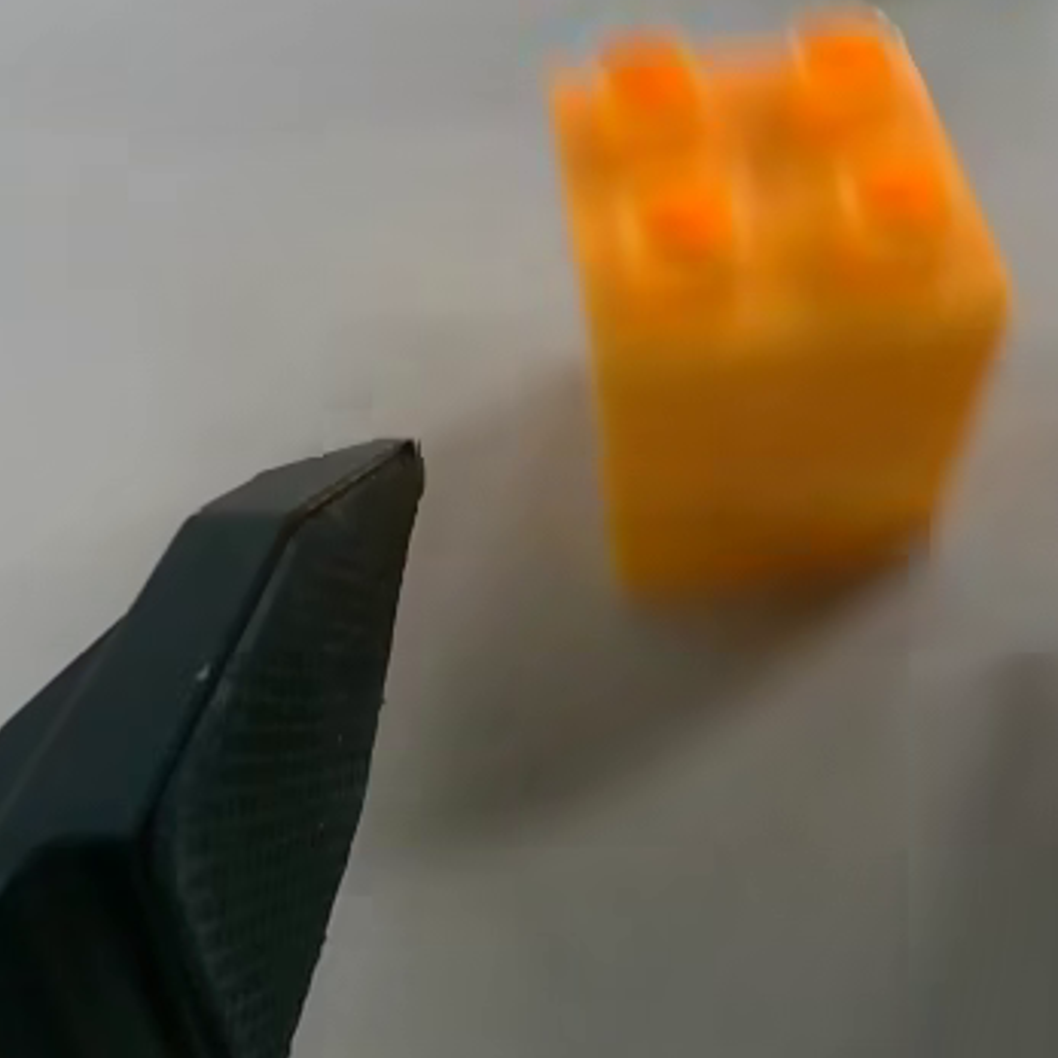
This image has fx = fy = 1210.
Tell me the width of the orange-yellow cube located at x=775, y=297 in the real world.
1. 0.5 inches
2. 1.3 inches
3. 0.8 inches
2

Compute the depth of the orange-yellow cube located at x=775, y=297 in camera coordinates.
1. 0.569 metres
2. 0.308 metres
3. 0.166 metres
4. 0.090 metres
4

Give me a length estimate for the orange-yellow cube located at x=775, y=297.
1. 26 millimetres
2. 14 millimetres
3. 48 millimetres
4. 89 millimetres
3

